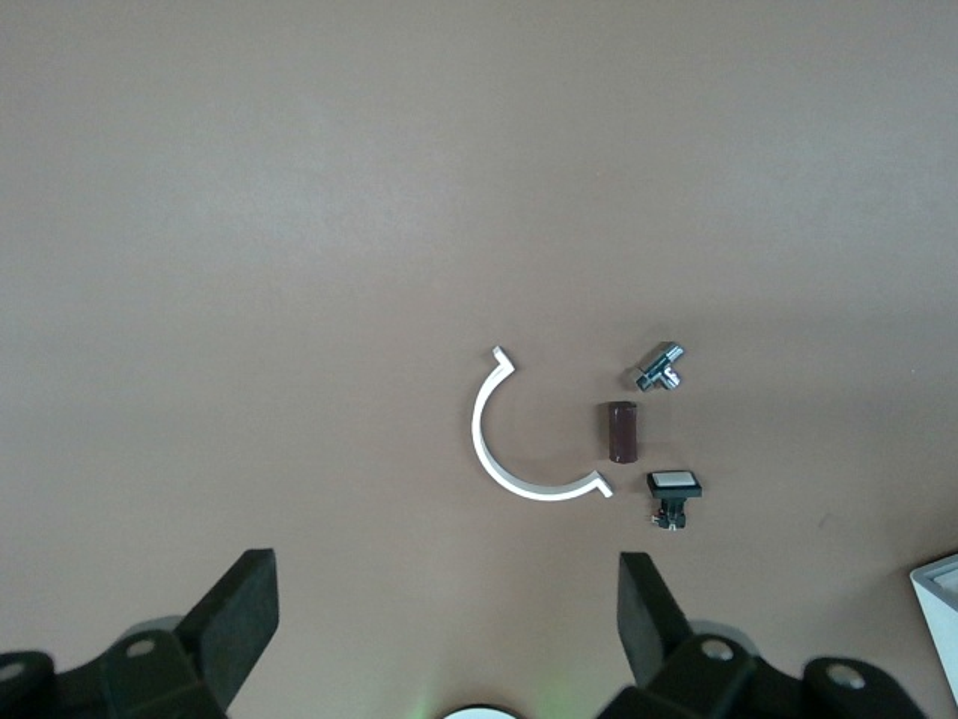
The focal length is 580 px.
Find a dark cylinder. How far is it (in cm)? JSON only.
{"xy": [623, 441], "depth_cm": 60.7}
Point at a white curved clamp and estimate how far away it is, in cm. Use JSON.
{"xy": [593, 480], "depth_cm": 62.6}
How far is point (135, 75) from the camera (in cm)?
58.0
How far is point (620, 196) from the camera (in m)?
0.585
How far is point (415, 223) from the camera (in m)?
0.598
